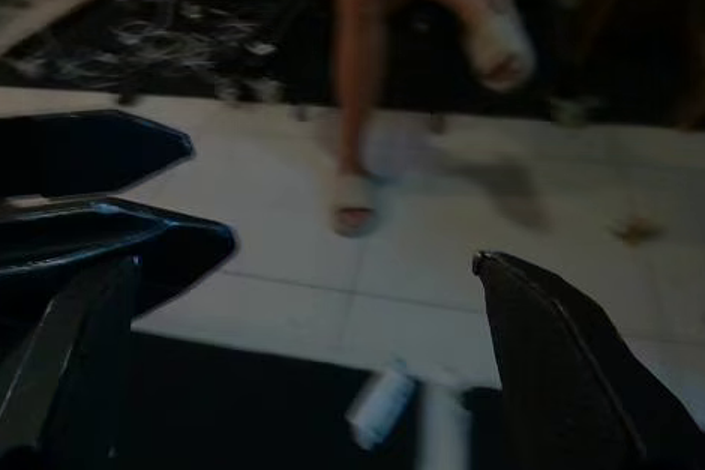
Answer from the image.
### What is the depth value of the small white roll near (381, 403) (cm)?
Its depth is about 95.2 cm.

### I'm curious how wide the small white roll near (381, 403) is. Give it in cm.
I'd estimate 7.2 cm.

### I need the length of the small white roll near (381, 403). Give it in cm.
Around 14.4 cm, longest side.

